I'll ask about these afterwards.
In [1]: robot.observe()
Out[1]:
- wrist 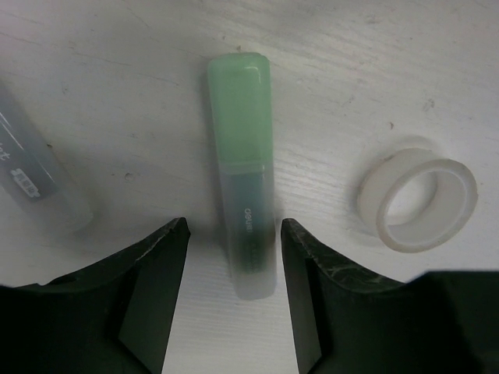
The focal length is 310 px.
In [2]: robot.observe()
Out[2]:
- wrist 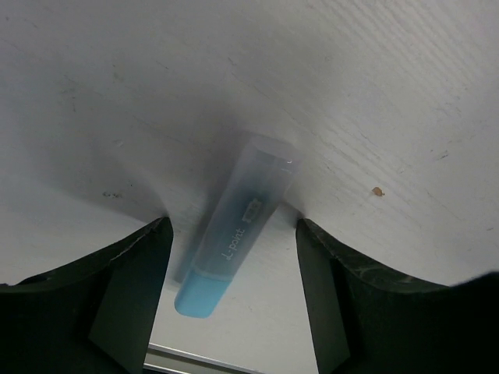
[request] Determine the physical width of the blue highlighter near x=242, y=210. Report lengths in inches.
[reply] It measures about 0.9 in.
